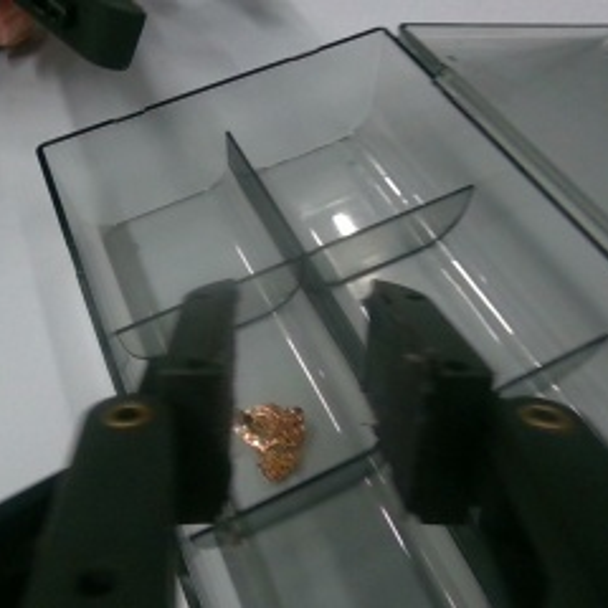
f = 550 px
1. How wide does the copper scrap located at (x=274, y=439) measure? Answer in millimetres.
That'd be about 17 mm.
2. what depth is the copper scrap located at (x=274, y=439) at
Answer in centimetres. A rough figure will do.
About 16 cm from the camera.
